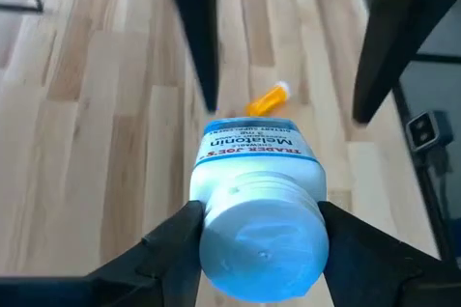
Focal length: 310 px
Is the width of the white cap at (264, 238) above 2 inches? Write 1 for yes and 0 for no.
0
